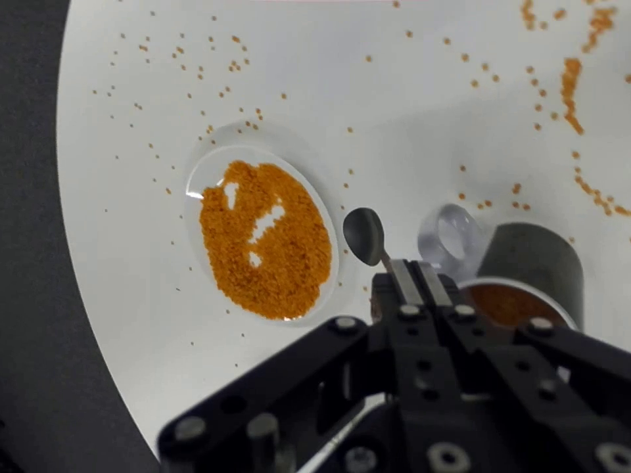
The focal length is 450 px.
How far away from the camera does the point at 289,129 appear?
404 mm

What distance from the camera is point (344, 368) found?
111mm

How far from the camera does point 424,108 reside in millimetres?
339

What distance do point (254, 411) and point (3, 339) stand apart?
3.528m

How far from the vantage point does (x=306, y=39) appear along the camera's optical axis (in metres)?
0.366

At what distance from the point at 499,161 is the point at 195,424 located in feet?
0.988

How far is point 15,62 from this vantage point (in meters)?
1.806

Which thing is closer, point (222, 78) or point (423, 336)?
point (423, 336)

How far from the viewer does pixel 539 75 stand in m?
0.294

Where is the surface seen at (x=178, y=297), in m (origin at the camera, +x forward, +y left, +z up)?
(0.581, 0.176, -0.079)

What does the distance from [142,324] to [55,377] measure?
2.596 meters

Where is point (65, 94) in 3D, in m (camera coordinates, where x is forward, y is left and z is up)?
(0.542, 0.299, 0.170)

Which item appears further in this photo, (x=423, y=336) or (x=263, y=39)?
(x=263, y=39)

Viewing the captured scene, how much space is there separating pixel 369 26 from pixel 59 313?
8.458 ft

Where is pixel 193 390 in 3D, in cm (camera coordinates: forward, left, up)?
(64.4, 17.3, -22.0)

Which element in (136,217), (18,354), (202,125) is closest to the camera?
(202,125)

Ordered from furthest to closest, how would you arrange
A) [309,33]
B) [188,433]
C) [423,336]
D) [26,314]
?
[26,314] → [309,33] → [423,336] → [188,433]

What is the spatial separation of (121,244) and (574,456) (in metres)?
0.608

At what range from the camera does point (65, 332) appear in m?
2.473

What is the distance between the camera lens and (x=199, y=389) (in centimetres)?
63.6

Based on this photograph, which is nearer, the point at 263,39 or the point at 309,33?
the point at 309,33

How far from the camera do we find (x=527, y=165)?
12.52 inches

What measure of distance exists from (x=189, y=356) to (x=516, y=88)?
0.513 meters
